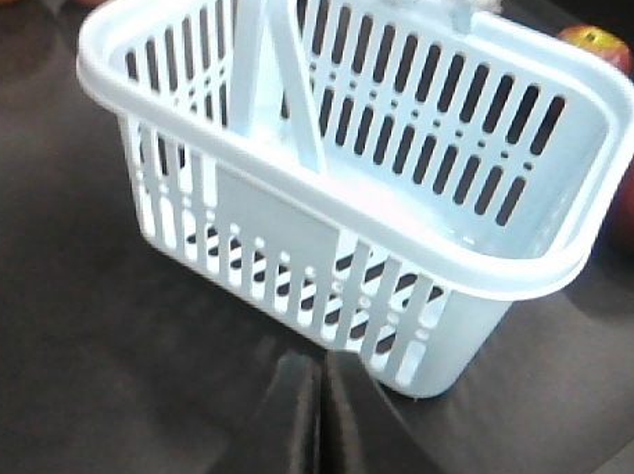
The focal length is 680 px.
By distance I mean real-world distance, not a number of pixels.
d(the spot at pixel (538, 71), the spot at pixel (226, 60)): 201 millimetres
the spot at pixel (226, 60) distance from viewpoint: 463 millimetres
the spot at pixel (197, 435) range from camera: 370 millimetres
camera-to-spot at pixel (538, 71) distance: 410 millimetres
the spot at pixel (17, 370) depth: 381 millimetres
